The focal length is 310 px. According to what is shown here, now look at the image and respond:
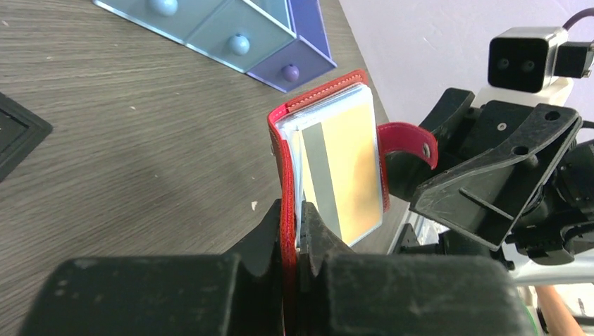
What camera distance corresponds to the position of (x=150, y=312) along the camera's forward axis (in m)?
0.030

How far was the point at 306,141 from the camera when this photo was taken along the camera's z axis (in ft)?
0.514

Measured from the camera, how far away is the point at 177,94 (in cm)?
25.7

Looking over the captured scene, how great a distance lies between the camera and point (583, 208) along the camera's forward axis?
0.244 metres

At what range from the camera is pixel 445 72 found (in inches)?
25.21

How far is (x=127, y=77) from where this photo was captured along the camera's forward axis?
0.226 m

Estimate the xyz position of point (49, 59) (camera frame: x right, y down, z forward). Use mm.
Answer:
(-154, -68, 188)

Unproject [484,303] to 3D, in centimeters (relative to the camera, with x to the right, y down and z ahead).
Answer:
(1.9, 1.4, 3.1)

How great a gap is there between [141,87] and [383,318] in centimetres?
25.1

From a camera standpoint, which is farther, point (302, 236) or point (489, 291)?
point (302, 236)

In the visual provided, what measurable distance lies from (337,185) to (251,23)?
0.175m

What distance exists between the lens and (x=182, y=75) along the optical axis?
267 mm

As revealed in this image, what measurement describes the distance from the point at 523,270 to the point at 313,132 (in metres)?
0.409

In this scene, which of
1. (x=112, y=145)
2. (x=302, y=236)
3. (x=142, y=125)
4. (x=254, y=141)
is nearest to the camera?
(x=302, y=236)

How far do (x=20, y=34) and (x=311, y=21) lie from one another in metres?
0.283

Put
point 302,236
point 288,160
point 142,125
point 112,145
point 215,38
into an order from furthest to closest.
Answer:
point 215,38, point 142,125, point 112,145, point 288,160, point 302,236

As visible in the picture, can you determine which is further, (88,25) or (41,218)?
(88,25)

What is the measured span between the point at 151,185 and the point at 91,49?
10.3 centimetres

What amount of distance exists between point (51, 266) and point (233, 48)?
0.215 metres

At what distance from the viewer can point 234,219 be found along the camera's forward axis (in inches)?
10.48

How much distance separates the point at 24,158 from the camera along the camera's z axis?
0.148 m

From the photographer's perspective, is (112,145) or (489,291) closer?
(489,291)

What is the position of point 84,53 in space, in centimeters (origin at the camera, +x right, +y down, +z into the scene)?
(-14.5, -7.8, 20.6)
